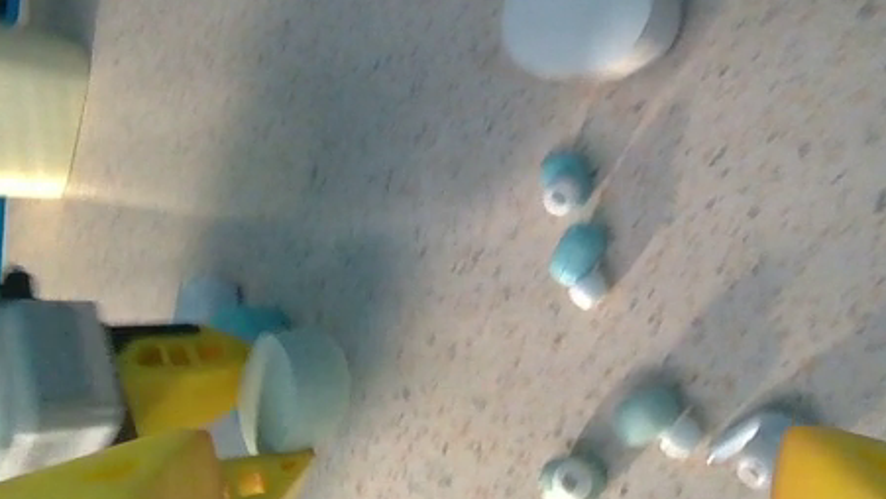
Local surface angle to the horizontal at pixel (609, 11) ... 5°
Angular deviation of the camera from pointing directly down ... 45°
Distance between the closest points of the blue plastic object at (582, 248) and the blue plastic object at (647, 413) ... 4 centimeters
